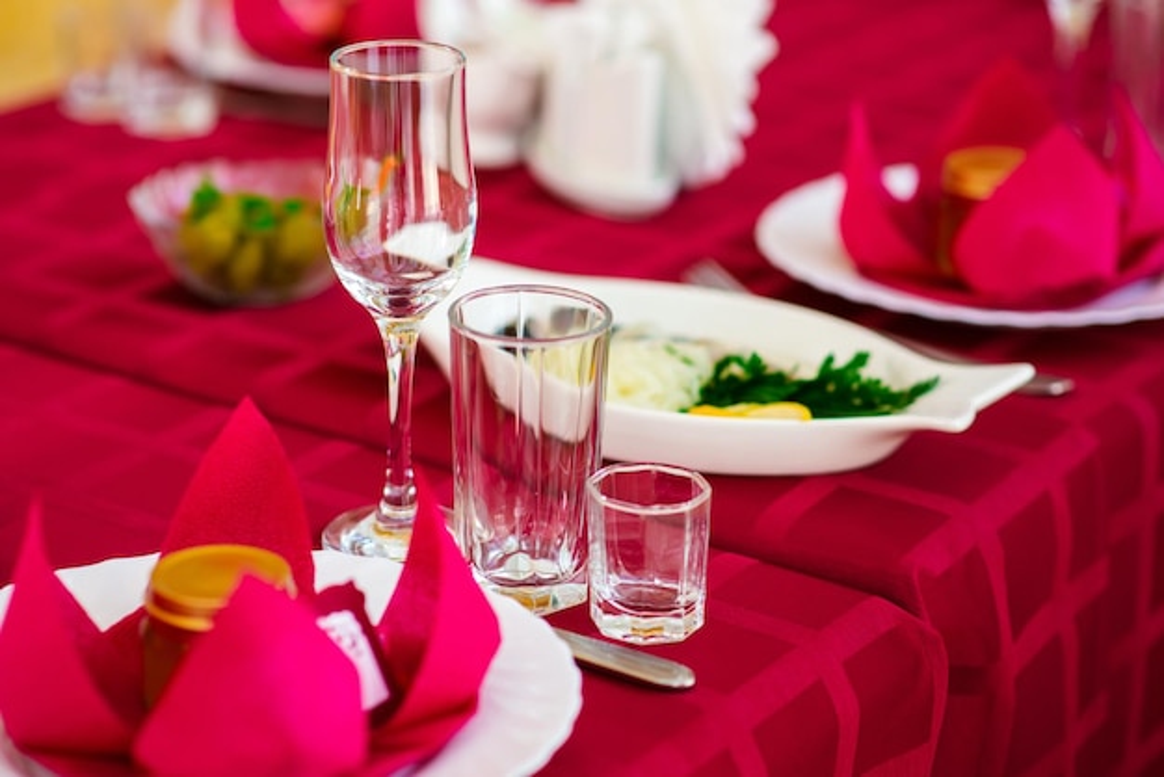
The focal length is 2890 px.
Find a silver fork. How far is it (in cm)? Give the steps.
Position in the image: (733, 285)
Endpoints: (685, 270), (1068, 393)
Size in pixels = √((1068 - 685)² + (393 - 270)²) = 402 px
Actual size ≈ 21.1 cm
Depth = focal length · actual size / size in pixels = 2890 · 21.1 / 402 = 151.7 cm
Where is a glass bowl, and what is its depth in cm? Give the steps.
Position in the image: (238, 229)
Endpoints: (129, 201), (326, 250)
Size in pixels = √((326 - 129)² + (250 - 201)²) = 203 px
Actual size ≈ 10.3 cm
Depth = focal length · actual size / size in pixels = 2890 · 10.3 / 203 = 146.6 cm
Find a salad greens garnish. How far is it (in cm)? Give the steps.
Position in the image: (809, 391)
Endpoints: (707, 381), (928, 391)
Size in pixels = √((928 - 707)² + (391 - 381)²) = 221 px
Actual size ≈ 10.1 cm
Depth = focal length · actual size / size in pixels = 2890 · 10.1 / 221 = 132.1 cm
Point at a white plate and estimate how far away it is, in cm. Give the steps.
Position in the image: (778, 346)
Endpoints: (426, 318), (973, 419)
Size in pixels = √((973 - 426)² + (419 - 318)²) = 556 px
Actual size ≈ 24.9 cm
Depth = focal length · actual size / size in pixels = 2890 · 24.9 / 556 = 129.4 cm
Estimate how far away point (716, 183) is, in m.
1.706
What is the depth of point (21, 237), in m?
1.583
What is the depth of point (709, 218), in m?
1.643
